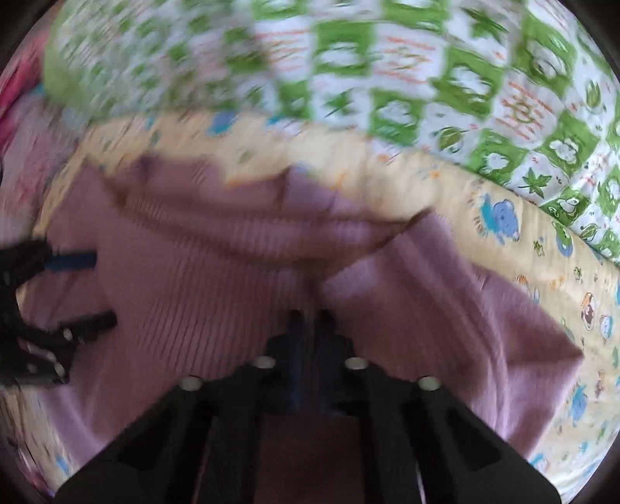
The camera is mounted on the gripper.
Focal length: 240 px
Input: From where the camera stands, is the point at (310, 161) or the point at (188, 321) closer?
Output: The point at (188, 321)
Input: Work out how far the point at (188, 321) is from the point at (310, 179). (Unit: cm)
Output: Around 11.2 centimetres
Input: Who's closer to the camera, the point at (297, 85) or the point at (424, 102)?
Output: The point at (424, 102)
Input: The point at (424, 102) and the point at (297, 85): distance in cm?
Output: Around 8.4 centimetres
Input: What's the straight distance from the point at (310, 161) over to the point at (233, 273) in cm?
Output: Around 8.7 centimetres
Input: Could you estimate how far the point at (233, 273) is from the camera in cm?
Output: Around 13.0 centimetres
